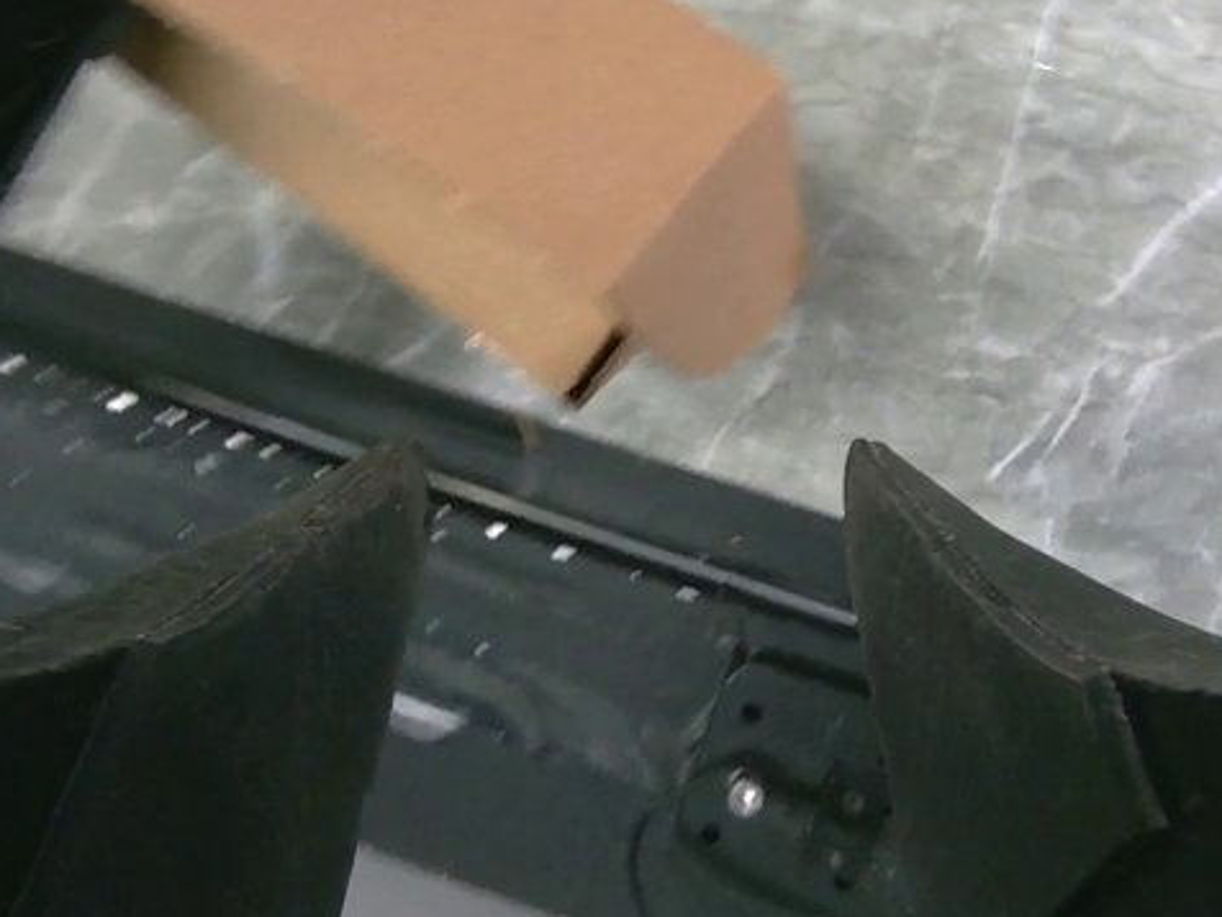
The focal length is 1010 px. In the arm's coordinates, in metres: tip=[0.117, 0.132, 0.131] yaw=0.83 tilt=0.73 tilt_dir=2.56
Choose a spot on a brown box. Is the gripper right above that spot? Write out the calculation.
Brown box: pixel (522, 127)
Spot straight below the gripper: (722, 337)
Gap right in the picture: about -0.015 m
Gap up in the picture: about 0.049 m
Picture right, in the arm's axes = (cos(yaw), sin(yaw)) = (cos(0.83), sin(0.83)) = (0.675, 0.738)
Picture up, in the arm's axes = (-sin(yaw), cos(yaw)) = (-0.738, 0.675)
Move = gap right * picture right + gap up * picture up = -0.015 * (0.675, 0.738) + 0.049 * (-0.738, 0.675) = (-0.046, 0.022) m
Target = tip + move = (0.117, 0.132) + (-0.046, 0.022) = (0.071, 0.154) m
Distance to move = sqrt((-0.046)^2 + 0.022^2) = 0.051 m
Lined up (within 0.02 m)? 0.051 >= 0.02, so no
